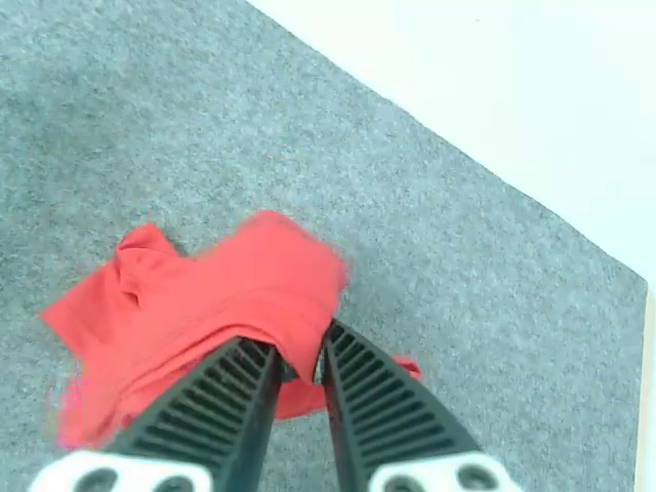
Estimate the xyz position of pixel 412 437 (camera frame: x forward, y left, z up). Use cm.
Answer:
(8.6, -1.6, -3.6)

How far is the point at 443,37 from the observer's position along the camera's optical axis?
42.7 cm

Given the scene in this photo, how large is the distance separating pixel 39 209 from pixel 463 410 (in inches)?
15.38

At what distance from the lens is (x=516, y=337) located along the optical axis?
0.48m

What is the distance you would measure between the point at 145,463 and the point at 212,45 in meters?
0.44

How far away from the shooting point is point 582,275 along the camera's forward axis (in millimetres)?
552

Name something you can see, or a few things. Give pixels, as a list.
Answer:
- red shirt (205, 296)

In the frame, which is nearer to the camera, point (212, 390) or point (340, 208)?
point (212, 390)

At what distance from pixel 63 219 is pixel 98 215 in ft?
0.08

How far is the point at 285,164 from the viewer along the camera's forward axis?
43.6 centimetres

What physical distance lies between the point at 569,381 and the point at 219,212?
40.0 cm

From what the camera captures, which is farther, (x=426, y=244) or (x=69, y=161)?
(x=426, y=244)

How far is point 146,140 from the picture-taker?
390 millimetres

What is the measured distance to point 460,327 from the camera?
1.499ft

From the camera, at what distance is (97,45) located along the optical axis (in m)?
0.40

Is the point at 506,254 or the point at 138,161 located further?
the point at 506,254

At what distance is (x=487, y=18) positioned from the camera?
397 millimetres

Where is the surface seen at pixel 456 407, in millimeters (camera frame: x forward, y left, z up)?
(428, -121, -152)
